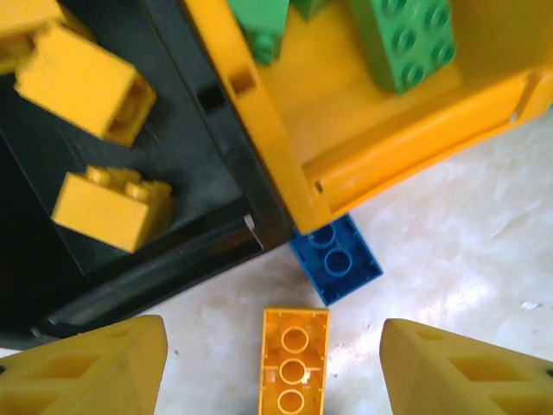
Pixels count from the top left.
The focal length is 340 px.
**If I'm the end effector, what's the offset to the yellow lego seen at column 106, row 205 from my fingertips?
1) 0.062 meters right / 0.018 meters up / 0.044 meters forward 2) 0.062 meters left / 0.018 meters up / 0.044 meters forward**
2)

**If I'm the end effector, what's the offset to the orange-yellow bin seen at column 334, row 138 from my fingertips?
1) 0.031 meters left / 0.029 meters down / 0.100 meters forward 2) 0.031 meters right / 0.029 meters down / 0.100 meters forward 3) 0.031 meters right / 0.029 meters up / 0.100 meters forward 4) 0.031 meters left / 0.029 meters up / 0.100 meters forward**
3)

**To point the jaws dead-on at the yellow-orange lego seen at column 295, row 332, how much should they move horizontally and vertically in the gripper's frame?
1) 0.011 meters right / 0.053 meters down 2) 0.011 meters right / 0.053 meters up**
1)

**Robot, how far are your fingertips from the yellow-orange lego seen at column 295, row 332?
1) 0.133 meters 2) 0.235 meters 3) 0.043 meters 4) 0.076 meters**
4)

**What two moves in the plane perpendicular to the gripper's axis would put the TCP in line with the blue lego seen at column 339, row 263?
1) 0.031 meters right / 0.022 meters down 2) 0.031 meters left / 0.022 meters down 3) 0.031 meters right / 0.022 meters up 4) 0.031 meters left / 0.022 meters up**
1)

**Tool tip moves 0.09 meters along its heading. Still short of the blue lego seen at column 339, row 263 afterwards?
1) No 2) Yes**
1)

